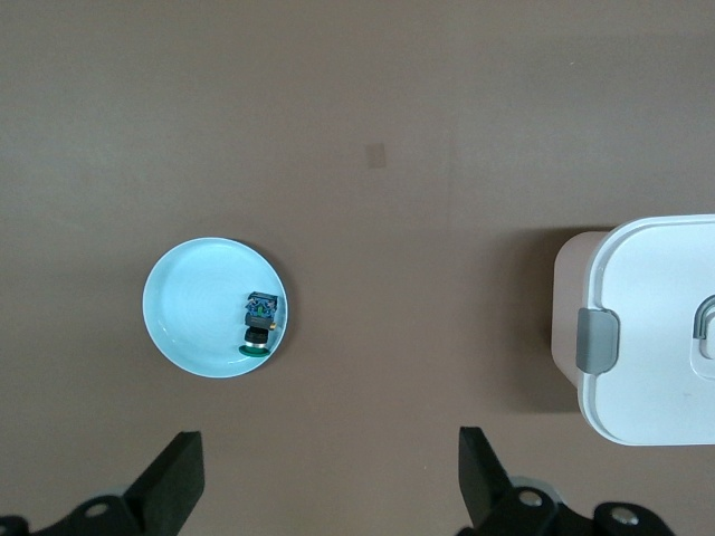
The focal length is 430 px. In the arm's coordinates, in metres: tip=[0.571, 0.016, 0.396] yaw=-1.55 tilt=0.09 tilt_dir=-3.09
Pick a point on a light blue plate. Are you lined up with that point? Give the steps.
Light blue plate: at (199, 285)
Where the gripper would land: (352, 266)
Error right in the picture ≈ -0.199 m
Error up in the picture ≈ -0.021 m
Picture right, in the arm's axes = (cos(yaw), sin(yaw)) = (cos(-1.55), sin(-1.55)) = (0.021, -1.000)
Picture up, in the arm's axes = (-sin(yaw), cos(yaw)) = (1.000, 0.021)
Move = error right * picture right + error up * picture up = -0.199 * (0.021, -1.000) + (-0.021) * (1.000, 0.021) = (-0.025, 0.199) m
Target = tip + move = (0.571, 0.016) + (-0.025, 0.199) = (0.546, 0.215) m
Length of the move = sqrt((-0.025)^2 + 0.199^2) = 0.201 m
Lined up (within 0.02 m)? 0.201 >= 0.02, so no
